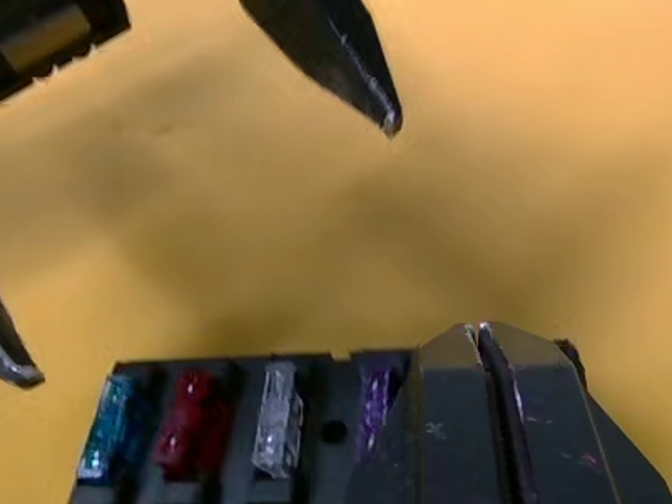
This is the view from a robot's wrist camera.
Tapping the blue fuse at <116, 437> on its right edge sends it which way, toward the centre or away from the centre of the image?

away from the centre

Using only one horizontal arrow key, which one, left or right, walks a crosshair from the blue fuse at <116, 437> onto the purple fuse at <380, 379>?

right

